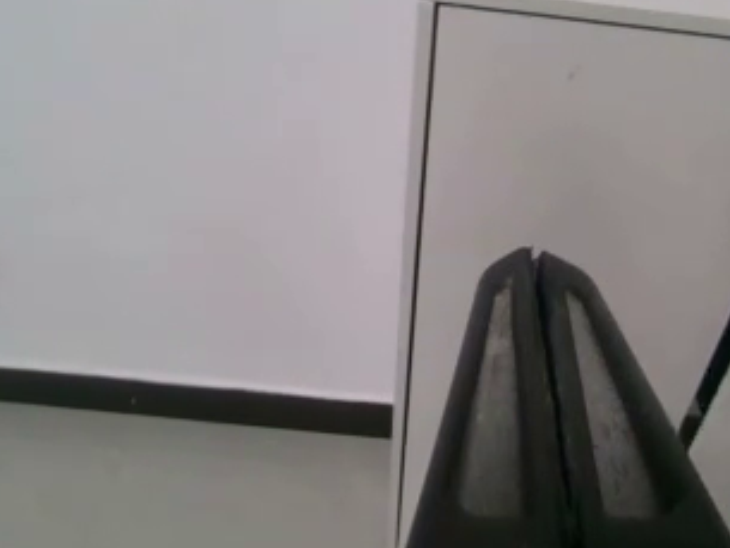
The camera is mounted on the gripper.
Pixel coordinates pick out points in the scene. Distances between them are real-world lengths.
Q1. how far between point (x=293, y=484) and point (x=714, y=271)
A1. Roughly 67.4 cm.

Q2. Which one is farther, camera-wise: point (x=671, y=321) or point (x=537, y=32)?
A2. Point (x=671, y=321).

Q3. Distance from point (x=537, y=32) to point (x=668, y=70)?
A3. Roughly 7.8 cm.

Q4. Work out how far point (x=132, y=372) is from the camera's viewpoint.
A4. Roughly 106.4 cm.

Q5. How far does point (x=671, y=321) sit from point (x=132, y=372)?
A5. Roughly 74.1 cm.

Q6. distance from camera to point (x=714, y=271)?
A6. Roughly 51.0 cm.

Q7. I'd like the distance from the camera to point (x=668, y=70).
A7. Roughly 42.1 cm.

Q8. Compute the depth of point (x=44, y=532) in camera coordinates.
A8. Roughly 98.9 cm.

